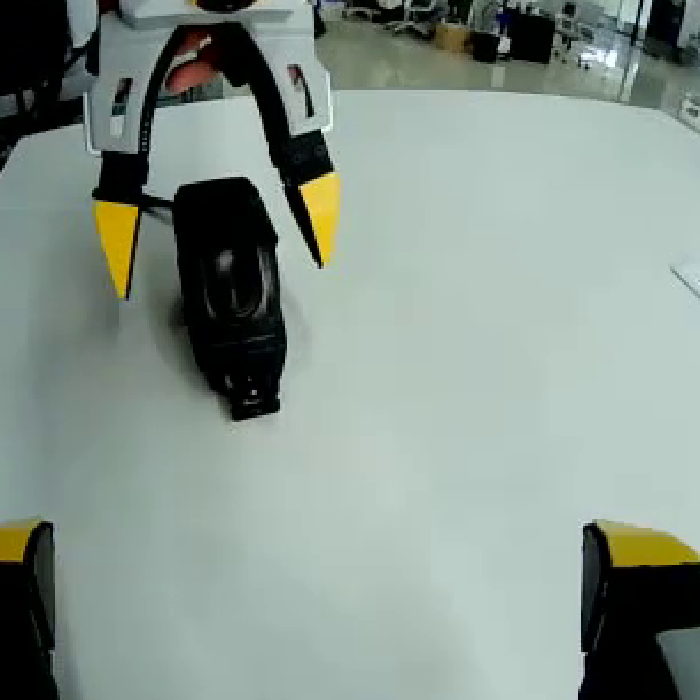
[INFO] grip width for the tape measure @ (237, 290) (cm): 4.7
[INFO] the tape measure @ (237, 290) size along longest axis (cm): 11.3
